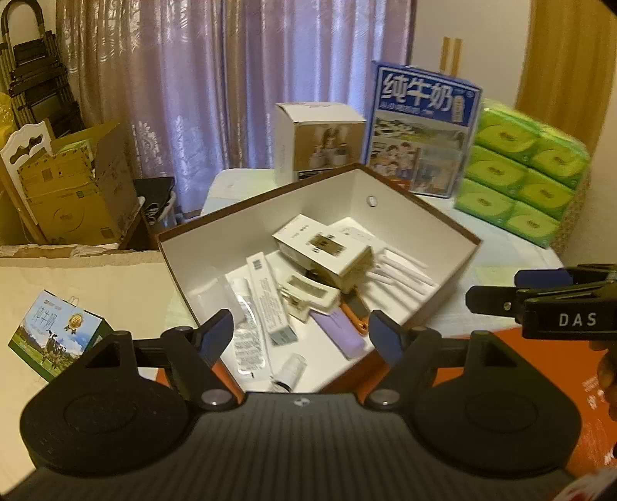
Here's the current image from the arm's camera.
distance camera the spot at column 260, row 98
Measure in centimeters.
127 centimeters, roughly.
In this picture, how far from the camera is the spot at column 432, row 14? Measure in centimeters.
81 centimeters.
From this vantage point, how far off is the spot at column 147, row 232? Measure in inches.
Roughly 49 inches.
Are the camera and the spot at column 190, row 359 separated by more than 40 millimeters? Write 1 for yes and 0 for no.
1
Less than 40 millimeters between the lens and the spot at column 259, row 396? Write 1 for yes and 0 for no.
0
